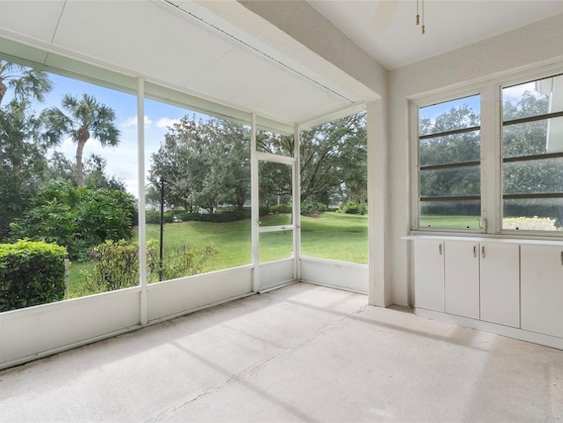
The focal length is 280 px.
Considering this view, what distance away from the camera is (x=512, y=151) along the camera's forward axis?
306cm

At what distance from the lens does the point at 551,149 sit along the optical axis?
286 centimetres

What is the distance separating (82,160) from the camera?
287 cm

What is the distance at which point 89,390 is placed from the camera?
6.77ft

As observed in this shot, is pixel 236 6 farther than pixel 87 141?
No

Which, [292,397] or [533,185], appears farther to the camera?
[533,185]

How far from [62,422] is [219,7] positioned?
9.49 ft

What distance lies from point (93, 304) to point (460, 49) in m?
4.80

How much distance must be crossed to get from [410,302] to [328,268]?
4.50 feet

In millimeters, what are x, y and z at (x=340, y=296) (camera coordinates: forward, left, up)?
(4176, -872, -1251)

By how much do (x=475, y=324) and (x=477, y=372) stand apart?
3.11ft

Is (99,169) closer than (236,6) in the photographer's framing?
No

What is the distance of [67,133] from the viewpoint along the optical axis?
2.77m

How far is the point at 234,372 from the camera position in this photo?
2.26m

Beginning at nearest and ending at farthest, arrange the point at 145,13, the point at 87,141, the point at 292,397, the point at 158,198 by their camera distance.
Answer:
the point at 292,397 → the point at 145,13 → the point at 87,141 → the point at 158,198

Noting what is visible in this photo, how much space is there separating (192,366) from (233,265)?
74.8 inches

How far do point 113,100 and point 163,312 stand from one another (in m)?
2.43

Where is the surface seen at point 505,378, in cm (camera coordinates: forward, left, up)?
(211, -167, -125)

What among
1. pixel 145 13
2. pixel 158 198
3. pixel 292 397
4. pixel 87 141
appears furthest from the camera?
pixel 158 198

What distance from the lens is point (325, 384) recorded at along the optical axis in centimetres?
208

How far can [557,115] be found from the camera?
111 inches

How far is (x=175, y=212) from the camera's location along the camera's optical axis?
3.62 m

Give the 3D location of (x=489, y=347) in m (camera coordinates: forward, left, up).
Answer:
(2.60, -1.91, -1.25)
